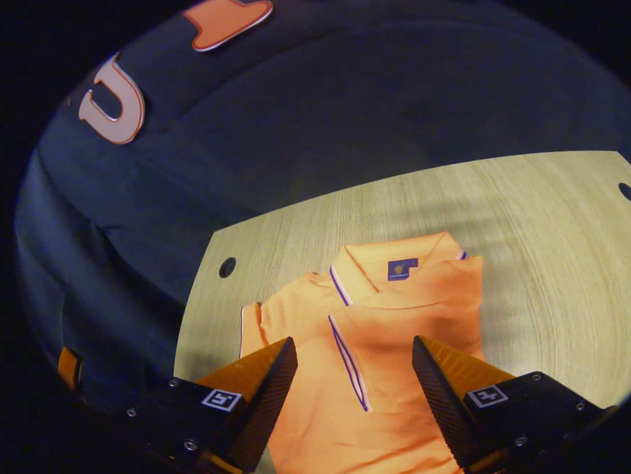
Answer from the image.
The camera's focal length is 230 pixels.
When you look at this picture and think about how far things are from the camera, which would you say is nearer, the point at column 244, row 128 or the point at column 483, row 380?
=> point at column 483, row 380
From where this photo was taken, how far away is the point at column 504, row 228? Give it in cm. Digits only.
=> 23.3
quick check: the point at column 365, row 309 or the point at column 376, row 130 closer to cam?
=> point at column 365, row 309
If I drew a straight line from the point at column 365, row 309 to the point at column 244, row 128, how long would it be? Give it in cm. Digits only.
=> 35.0
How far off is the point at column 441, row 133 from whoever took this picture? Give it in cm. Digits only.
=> 28.4
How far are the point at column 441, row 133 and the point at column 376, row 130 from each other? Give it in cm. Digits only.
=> 10.5
